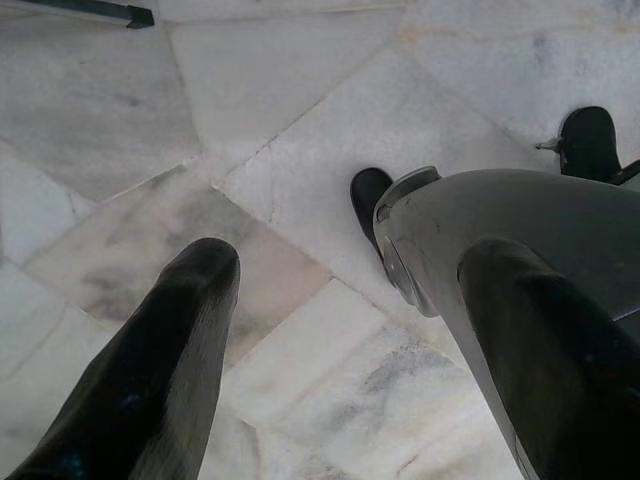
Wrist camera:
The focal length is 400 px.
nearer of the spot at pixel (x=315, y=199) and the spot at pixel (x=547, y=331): spot at pixel (x=547, y=331)
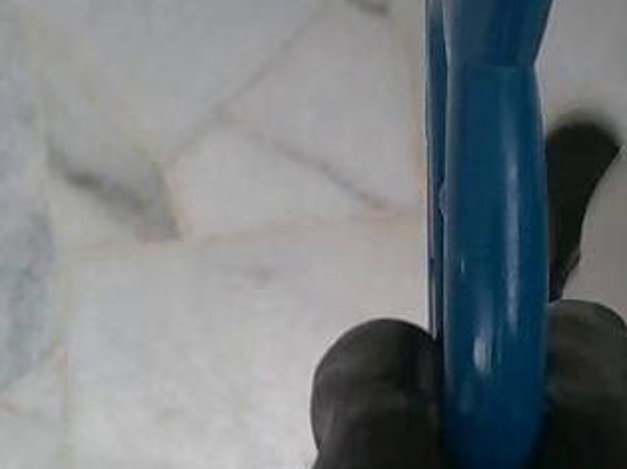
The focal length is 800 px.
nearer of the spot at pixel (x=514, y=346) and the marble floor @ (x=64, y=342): spot at pixel (x=514, y=346)
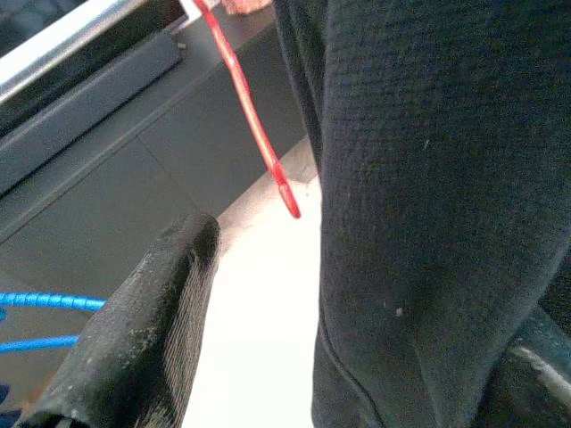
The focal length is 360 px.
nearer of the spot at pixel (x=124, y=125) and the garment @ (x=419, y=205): garment @ (x=419, y=205)
